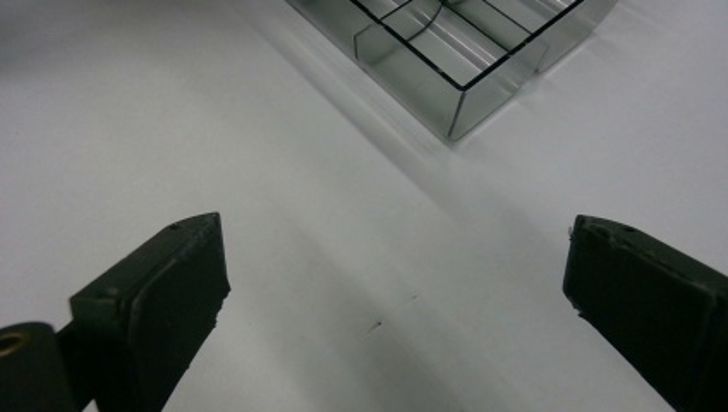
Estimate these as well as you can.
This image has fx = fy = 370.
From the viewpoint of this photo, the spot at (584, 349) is 0.14 meters away.
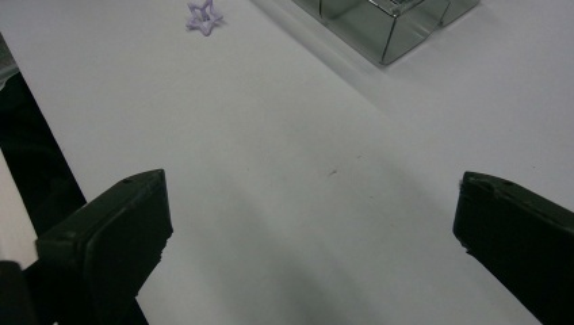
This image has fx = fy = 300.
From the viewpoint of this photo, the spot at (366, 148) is 0.18 meters away.
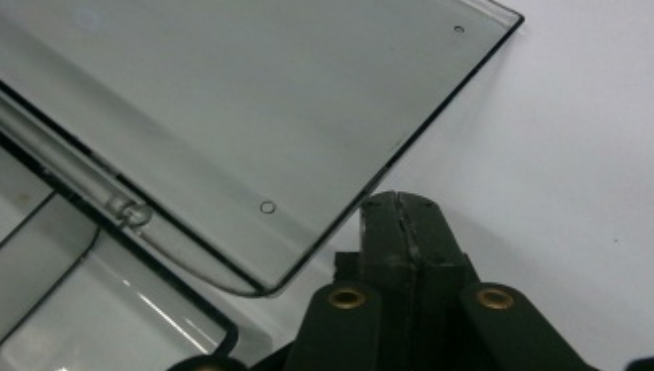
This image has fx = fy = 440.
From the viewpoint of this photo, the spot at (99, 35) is 0.16 meters away.
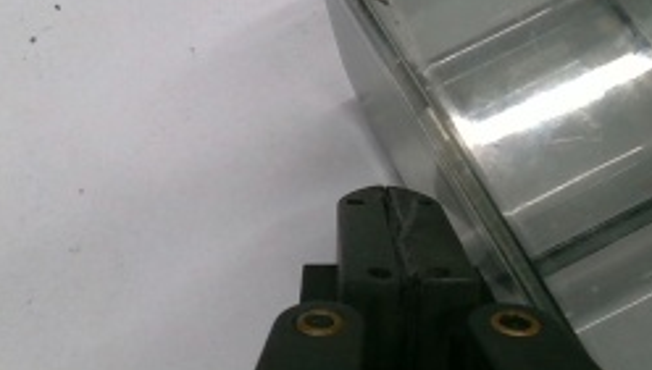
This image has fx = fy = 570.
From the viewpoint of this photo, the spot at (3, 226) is 0.14 meters away.
